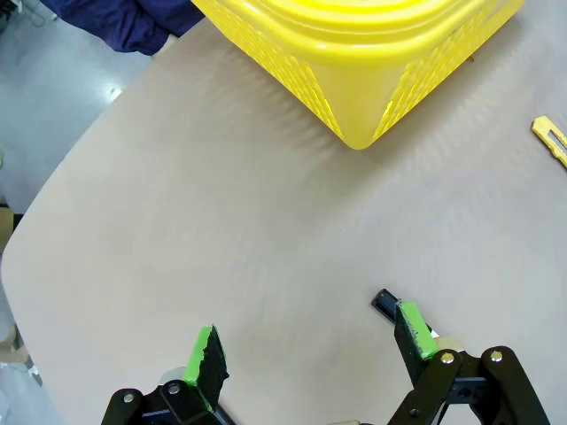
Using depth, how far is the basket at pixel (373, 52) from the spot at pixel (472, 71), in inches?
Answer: About 9.7 in apart.
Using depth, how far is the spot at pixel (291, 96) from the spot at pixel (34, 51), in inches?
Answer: About 108.4 in apart.
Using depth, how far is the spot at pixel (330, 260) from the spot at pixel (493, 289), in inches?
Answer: About 5.4 in apart.
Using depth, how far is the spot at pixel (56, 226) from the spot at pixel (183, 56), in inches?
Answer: About 9.4 in apart.
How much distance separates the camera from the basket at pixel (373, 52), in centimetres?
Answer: 7.0 cm.
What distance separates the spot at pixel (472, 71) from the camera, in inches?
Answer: Roughly 9.4 in.
